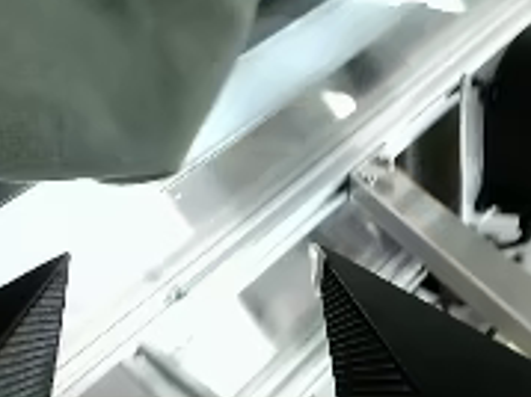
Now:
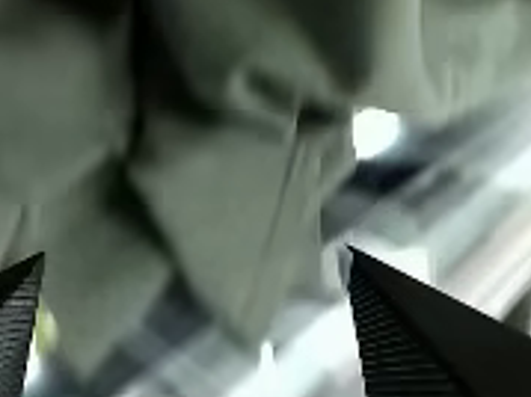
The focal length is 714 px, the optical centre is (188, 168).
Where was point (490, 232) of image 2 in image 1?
[379, 46]
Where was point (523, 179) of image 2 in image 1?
out of view
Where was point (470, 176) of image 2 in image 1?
out of view
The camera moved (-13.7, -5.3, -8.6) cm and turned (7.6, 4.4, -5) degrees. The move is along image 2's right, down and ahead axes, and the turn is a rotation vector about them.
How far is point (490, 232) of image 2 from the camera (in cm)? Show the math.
Same point in image 1: (379, 46)
Lens distortion: small
Without the rotation = (379, 46) rotated by (-7.6, -4.4, 5) degrees = (325, 157)
Parallax in x = 325 - 490 = -165 px
Pixels from centre = 325 - 188 = 137 px
Depth = (focal length * move right - pixels from centre * move ahead) / parallax = (714 * (-13.7) - 137 * (-8.6)) / (-165) = (-9781.8 - (-1178.2)) / (-165) = -8603.6 / (-165) = 52.1 cm
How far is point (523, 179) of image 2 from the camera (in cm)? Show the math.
Same point in image 1: out of view, so can't triangulate
Depth ≈ 53.0 cm
